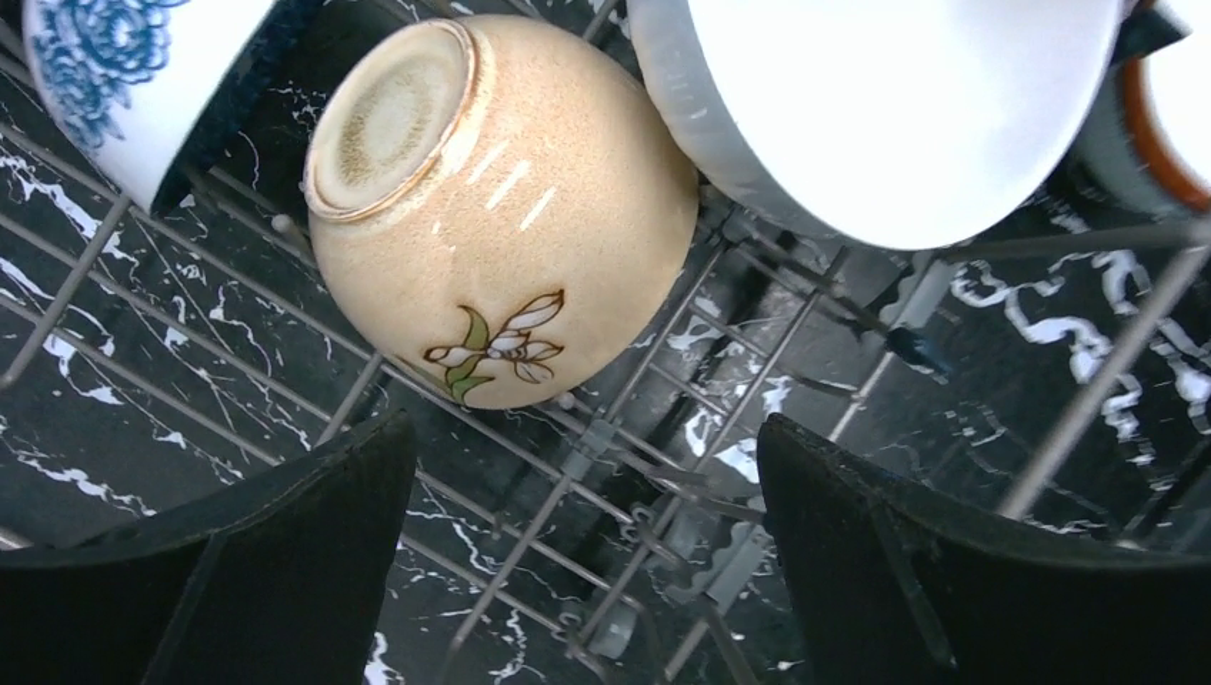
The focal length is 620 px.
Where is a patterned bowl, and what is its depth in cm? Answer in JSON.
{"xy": [153, 67], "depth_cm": 13.2}
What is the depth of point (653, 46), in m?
0.127
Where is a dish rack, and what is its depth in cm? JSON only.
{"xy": [603, 617], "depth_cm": 29.0}
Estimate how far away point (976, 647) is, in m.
0.065
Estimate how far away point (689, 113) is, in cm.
12.6
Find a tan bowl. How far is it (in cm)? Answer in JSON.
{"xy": [501, 181], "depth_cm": 13.9}
